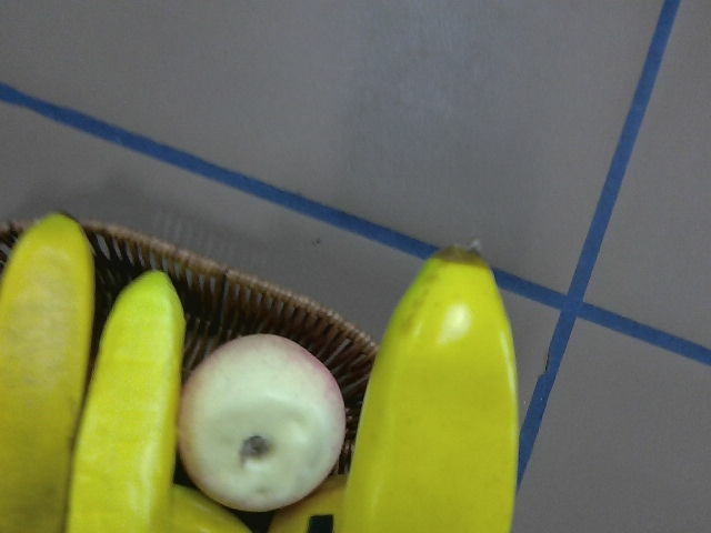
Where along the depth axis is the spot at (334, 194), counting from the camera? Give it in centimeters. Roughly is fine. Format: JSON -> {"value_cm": 31}
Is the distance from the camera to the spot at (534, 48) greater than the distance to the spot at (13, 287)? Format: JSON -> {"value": true}
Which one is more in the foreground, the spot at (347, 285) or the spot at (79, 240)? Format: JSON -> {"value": "spot at (79, 240)"}
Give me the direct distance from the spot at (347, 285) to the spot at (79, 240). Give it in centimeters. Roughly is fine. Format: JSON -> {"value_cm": 14}
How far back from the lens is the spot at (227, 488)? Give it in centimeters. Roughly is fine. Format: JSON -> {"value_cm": 22}
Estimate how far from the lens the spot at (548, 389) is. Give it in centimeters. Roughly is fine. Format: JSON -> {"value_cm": 31}
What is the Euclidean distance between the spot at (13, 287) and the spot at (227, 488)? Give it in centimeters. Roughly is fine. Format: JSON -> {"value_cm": 12}
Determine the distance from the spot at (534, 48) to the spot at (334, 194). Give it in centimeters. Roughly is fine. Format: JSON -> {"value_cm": 15}
